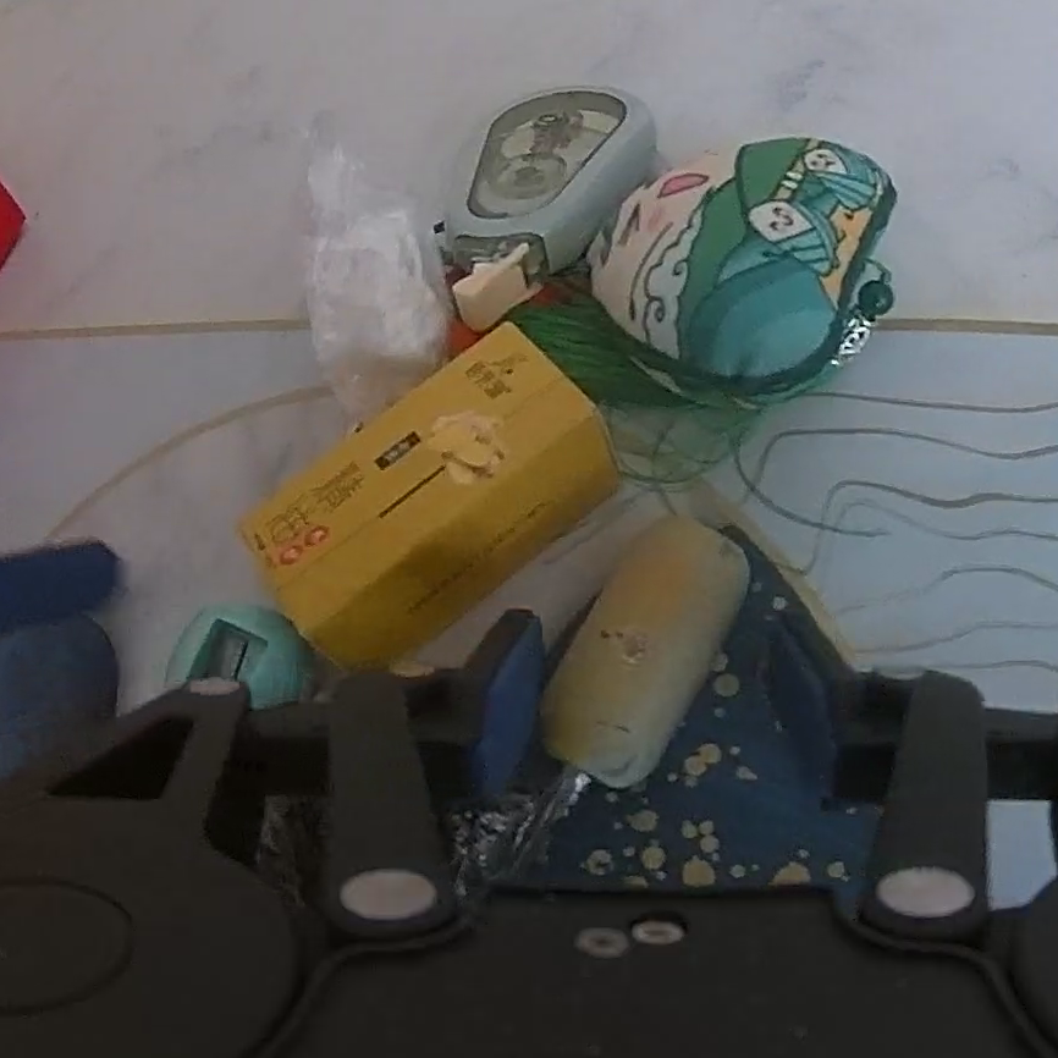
Input: Length of the pale yellow roll in m? Round it. Format: JSON
Output: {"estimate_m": 0.05}
Input: Which is the more faraway one, the marble table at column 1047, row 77 or the yellow box? Format: JSON
Output: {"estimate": "marble table"}
Input: Which has the larger distance to the camera, the grey-green tape dispenser or the green printed pouch? Format: JSON
Output: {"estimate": "grey-green tape dispenser"}
Input: Looking at this photo, what's the depth of the pale yellow roll in m? Round it. Format: JSON
Output: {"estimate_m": 0.16}
